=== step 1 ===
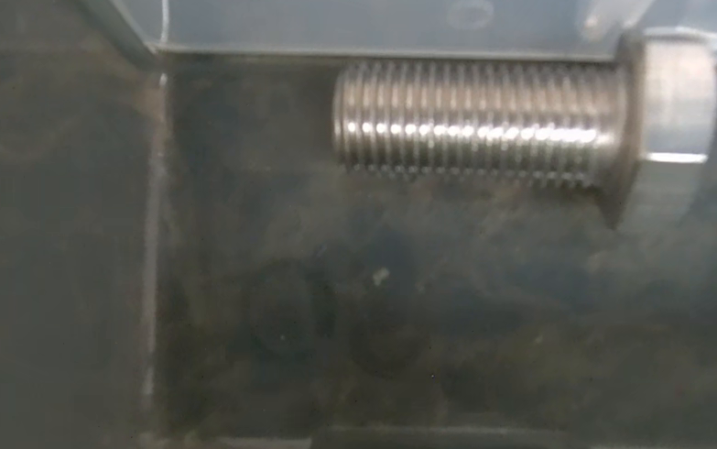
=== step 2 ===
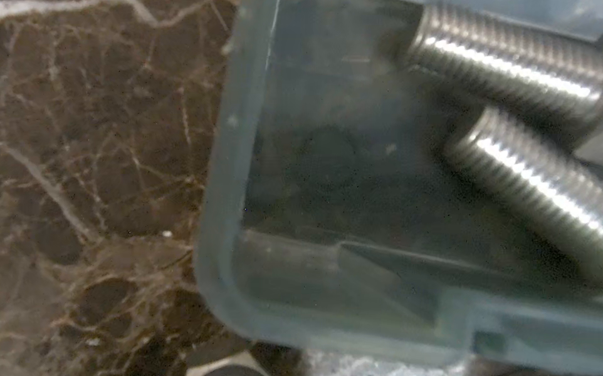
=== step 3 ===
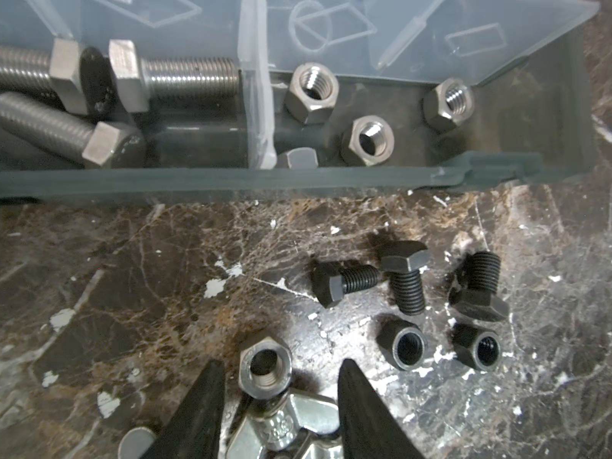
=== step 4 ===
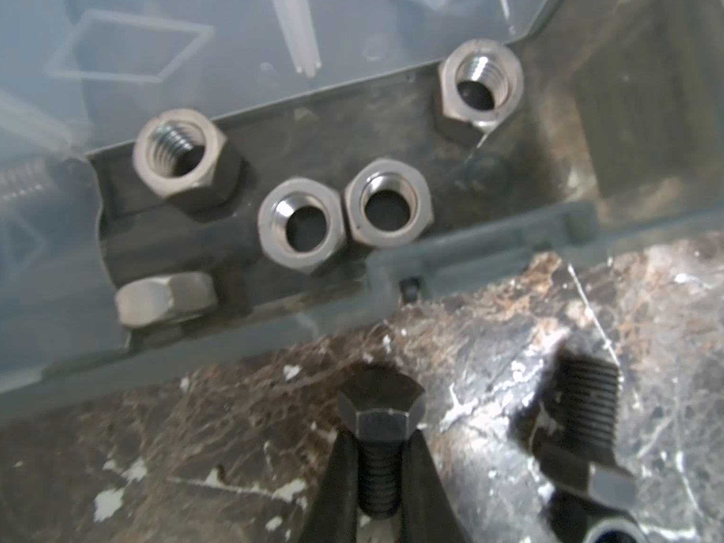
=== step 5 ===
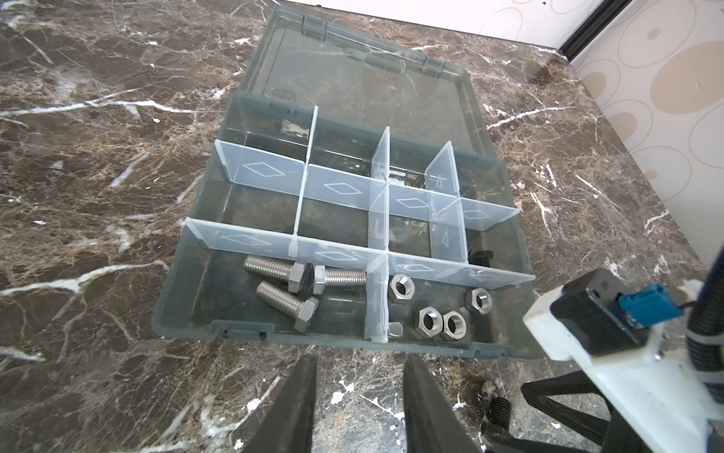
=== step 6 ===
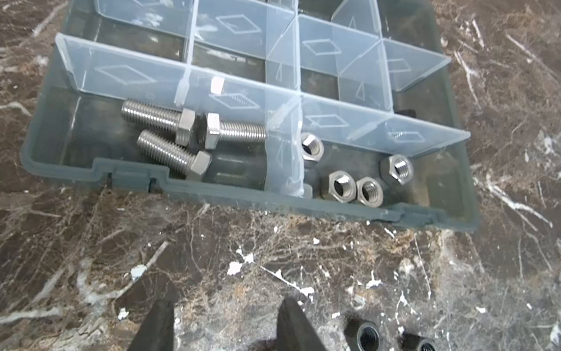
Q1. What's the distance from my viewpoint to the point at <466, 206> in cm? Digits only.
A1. 25.6

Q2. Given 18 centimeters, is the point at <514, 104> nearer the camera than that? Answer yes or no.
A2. no

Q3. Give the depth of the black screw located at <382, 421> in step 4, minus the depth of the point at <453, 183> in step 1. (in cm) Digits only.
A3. -2.4

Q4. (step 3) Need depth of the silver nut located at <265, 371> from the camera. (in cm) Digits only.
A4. 12.5

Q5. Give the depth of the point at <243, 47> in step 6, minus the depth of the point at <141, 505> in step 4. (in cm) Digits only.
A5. 14.2

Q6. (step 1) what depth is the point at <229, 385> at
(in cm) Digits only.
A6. 9.8

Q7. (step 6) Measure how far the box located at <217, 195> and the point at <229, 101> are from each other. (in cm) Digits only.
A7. 6.5

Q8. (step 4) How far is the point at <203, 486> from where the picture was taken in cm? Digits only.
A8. 10.2

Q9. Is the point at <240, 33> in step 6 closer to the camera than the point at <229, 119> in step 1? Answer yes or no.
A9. no

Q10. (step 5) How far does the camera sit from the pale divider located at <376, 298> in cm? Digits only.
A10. 20.8

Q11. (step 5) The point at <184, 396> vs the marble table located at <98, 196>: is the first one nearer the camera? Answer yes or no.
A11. yes

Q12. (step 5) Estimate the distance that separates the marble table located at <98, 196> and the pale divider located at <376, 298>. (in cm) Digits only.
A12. 25.0

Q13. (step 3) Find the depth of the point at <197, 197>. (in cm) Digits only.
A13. 11.4

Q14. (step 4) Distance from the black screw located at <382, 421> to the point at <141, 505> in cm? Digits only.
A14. 8.4

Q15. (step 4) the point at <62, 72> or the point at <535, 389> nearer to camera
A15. point at <62, 72>

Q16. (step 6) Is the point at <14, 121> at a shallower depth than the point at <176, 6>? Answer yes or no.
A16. yes

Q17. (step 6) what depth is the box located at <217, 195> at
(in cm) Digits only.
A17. 16.9

